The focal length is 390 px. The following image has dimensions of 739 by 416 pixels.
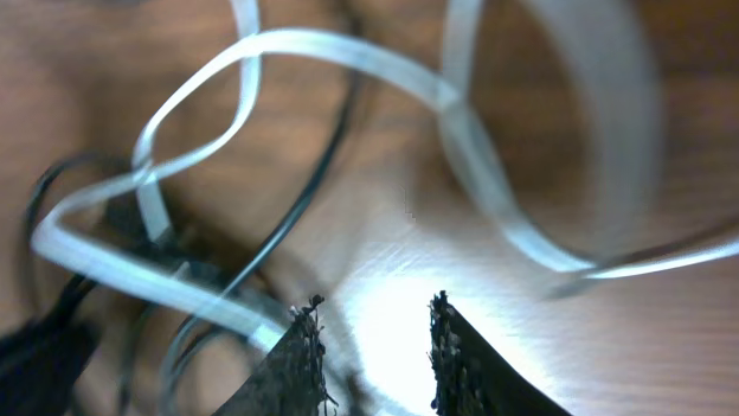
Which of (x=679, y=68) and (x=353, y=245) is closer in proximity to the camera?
(x=679, y=68)

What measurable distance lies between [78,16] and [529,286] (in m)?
0.23

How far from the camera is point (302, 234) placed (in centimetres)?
15.8

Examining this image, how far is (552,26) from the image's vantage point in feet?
0.40

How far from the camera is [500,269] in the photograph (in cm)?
13.6

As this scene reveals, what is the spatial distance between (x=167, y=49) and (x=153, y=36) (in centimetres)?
1.0

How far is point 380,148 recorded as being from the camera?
14.4cm

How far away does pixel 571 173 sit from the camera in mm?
125

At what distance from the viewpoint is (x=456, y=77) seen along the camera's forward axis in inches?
5.22

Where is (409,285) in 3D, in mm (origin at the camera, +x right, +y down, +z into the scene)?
(15, 29, 147)

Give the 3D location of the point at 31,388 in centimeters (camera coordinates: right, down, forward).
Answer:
(-14.0, 7.5, 15.6)

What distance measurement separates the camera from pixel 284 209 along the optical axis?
159 mm

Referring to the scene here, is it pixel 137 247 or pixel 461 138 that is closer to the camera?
pixel 461 138

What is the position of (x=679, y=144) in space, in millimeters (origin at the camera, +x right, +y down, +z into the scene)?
(93, -19, 116)

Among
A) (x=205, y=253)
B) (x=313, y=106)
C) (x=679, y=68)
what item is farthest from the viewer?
(x=205, y=253)

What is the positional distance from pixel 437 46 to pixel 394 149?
0.126 feet

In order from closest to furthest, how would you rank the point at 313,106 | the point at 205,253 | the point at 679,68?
the point at 679,68 → the point at 313,106 → the point at 205,253

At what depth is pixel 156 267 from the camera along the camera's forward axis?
7.26 inches

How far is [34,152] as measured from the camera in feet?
0.66

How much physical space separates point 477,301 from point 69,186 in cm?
21.0

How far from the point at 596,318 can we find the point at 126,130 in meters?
0.21

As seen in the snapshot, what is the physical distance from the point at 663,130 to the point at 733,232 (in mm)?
36

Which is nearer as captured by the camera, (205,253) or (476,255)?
(476,255)
